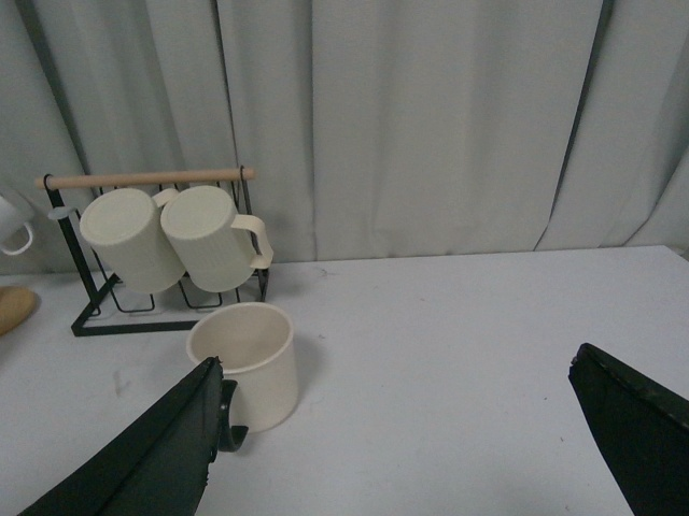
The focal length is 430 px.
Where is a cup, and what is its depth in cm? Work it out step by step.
Position in the image: (250, 335)
Opposite edges: (221, 309), (289, 414)
Apparent size = √((289 - 221)² + (414 - 309)²) = 125 px
True size ≈ 11.8 cm
Depth = focal length × true size / apparent size = 430 × 11.8 / 125 = 40.6 cm
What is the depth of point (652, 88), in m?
0.497
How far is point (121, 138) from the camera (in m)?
0.506
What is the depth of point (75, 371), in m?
0.462
